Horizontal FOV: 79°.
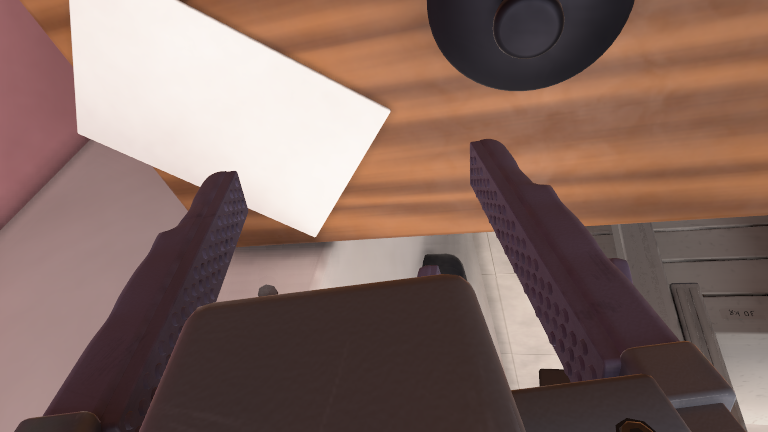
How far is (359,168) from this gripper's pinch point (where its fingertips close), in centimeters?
30.8

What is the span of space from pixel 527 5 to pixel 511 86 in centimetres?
7.1

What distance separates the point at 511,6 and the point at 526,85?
0.071 meters

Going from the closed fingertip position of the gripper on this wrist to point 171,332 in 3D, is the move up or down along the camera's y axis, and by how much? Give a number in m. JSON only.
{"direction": "down", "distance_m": 0.039}

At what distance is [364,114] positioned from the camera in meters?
0.420

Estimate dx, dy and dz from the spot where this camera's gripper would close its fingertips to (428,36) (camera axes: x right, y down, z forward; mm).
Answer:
(44, -124, 194)

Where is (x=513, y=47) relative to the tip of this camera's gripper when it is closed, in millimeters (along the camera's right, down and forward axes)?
(79, -77, 85)

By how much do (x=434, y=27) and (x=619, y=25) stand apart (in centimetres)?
10.4

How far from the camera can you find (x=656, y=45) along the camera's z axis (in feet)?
1.101

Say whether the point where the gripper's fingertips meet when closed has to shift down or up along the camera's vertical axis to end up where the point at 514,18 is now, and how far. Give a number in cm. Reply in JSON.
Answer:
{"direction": "up", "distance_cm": 8.8}

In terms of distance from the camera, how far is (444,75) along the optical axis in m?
0.383

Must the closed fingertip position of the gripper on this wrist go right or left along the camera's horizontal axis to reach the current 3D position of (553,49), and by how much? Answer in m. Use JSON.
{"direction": "right", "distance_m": 0.110}

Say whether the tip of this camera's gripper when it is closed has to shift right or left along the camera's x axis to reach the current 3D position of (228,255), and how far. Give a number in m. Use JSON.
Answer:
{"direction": "left", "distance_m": 0.037}

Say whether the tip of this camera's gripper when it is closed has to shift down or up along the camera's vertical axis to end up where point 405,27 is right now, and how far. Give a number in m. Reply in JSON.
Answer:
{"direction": "up", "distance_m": 0.130}

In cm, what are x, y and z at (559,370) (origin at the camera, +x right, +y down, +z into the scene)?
(53.1, 46.8, 142.3)

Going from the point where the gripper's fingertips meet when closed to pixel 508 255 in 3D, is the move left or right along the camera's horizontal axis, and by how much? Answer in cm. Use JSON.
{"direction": "right", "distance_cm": 4.4}

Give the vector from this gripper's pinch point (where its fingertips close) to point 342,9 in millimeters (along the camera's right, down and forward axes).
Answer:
(-22, -144, 191)

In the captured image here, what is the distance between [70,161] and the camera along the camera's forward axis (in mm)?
988

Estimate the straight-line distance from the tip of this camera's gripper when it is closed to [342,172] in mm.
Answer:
311

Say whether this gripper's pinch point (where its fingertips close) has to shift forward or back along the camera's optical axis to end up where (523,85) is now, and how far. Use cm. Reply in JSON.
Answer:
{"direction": "forward", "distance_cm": 13.3}
